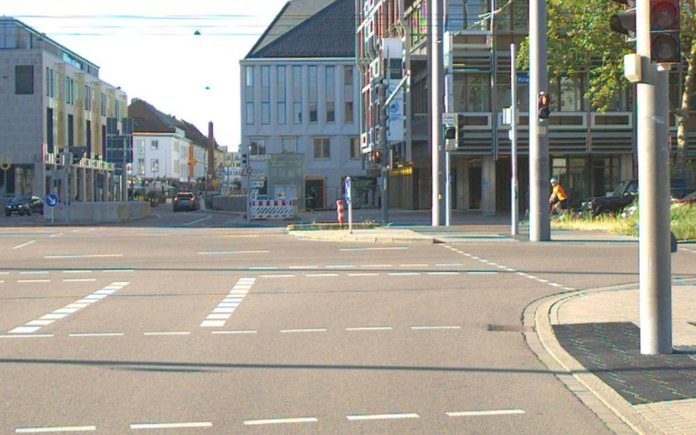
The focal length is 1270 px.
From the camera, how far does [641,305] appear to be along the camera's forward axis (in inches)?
601

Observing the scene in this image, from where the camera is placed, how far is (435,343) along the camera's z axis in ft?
40.1

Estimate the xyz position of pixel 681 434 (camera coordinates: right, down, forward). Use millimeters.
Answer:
(2048, 1269, 7799)

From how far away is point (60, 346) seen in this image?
38.9ft

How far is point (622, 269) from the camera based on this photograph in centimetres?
2185

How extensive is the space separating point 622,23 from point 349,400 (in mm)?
53477

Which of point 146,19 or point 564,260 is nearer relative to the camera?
point 564,260

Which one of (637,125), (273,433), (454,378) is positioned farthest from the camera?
(637,125)

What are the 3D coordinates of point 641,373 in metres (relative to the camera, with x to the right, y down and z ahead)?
(2.34, 1.19, 10.12)

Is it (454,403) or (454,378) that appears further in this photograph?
(454,378)

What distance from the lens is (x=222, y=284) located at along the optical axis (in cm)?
1905

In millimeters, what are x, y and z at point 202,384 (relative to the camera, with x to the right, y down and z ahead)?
(-1089, 1191, 9638)

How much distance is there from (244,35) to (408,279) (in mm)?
18793

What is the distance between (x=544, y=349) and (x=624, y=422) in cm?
353

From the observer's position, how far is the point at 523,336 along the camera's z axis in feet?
41.6

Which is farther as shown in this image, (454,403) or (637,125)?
(637,125)

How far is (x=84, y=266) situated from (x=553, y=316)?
36.5 ft

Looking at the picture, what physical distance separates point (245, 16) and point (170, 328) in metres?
21.8

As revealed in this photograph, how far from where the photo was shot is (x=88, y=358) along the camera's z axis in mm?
11036

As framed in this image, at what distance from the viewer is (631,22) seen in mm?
56807

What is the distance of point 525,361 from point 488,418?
2.66 meters

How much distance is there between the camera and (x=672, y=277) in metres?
20.1

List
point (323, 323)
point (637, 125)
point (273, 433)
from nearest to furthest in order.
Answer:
point (273, 433) → point (323, 323) → point (637, 125)
